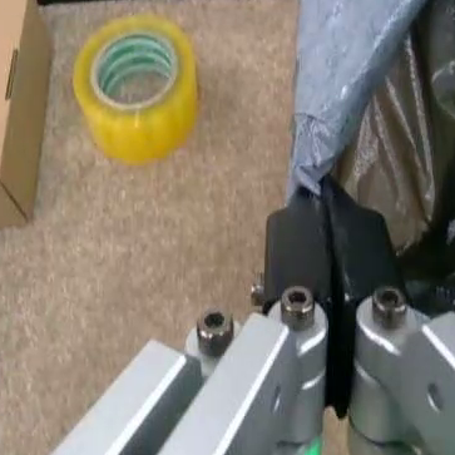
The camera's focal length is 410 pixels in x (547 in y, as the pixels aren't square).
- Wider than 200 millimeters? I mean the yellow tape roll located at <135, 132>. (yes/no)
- No
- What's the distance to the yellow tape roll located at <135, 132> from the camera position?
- 0.393 meters
